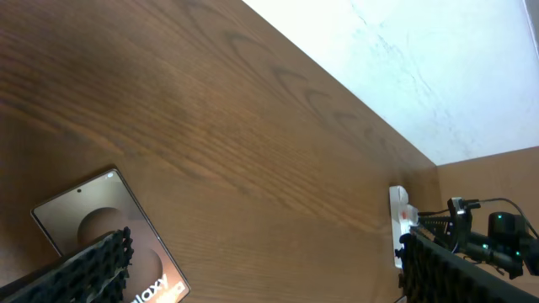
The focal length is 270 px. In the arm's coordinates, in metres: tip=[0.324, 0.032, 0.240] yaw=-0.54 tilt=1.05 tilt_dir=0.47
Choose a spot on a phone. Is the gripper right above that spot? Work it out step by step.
Phone: at (96, 209)
Spot straight below the gripper: (95, 252)
Offset right in the picture: about -0.010 m
Offset up in the picture: about 0.040 m
Picture right, in the arm's axes = (cos(yaw), sin(yaw)) = (cos(-0.54), sin(-0.54)) = (0.858, -0.514)
Picture up, in the arm's axes = (-sin(yaw), cos(yaw)) = (0.514, 0.858)
Move = offset right * picture right + offset up * picture up = -0.010 * (0.858, -0.514) + 0.040 * (0.514, 0.858) = (0.012, 0.039) m
New position = tip + move = (0.324, 0.032) + (0.012, 0.039) = (0.336, 0.071) m
Length of the move = sqrt(0.012^2 + 0.039^2) = 0.041 m
Lined up (within 0.02 m)? 0.041 >= 0.02, so no
